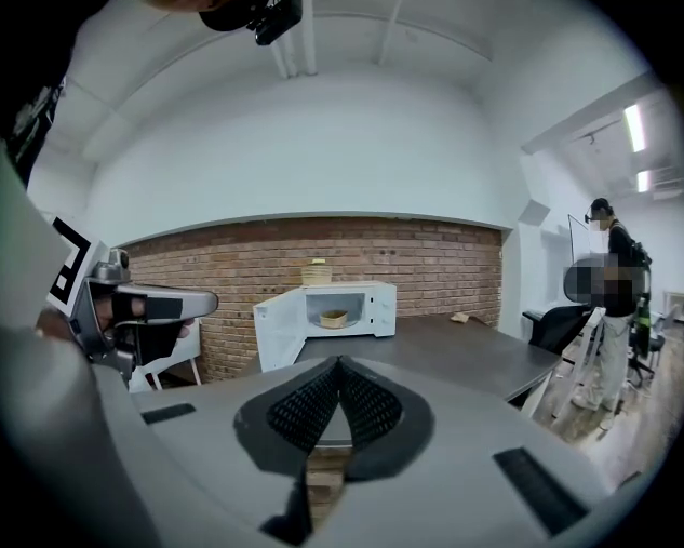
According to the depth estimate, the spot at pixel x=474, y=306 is 107.0 centimeters from the camera.
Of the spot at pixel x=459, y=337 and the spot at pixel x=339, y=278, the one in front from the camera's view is the spot at pixel x=459, y=337.
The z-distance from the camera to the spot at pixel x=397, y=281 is 104.0 centimeters.
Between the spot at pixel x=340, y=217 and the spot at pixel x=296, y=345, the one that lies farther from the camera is the spot at pixel x=340, y=217.
